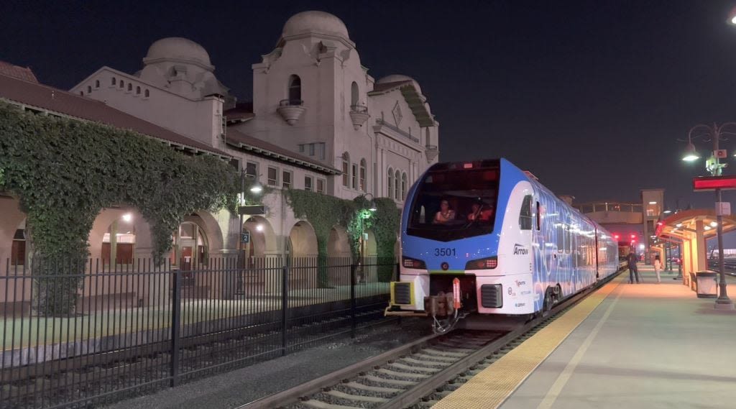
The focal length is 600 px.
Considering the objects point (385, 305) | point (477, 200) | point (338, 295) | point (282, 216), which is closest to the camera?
point (477, 200)

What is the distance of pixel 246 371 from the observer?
9.68m

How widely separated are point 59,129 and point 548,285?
1281 cm

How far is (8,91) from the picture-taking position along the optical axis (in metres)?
17.3

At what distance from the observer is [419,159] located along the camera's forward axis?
44562 mm

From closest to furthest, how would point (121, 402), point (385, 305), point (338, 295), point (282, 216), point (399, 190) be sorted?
point (121, 402) < point (338, 295) < point (385, 305) < point (282, 216) < point (399, 190)

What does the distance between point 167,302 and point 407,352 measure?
4.25m

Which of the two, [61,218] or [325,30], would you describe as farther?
[325,30]

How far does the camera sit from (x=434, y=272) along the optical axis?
11.1 m

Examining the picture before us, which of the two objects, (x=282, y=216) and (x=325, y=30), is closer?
(x=282, y=216)

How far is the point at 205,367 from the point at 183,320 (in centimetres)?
93

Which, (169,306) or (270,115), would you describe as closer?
(169,306)

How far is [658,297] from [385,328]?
1120cm

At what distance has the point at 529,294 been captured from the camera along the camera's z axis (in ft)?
37.2

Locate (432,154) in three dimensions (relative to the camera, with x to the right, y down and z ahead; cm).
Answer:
(494, -381, 4597)

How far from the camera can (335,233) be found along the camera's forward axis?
1265 inches

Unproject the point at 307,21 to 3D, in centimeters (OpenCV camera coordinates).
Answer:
(-351, -1061, 3466)

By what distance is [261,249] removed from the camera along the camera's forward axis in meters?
26.3

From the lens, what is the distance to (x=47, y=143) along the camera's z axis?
1512cm

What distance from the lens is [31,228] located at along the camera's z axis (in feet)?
50.9

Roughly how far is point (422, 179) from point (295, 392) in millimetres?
6060

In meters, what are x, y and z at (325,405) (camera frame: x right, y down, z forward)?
(-0.51, 2.41, 7.16)

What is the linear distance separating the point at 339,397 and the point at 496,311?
396 centimetres
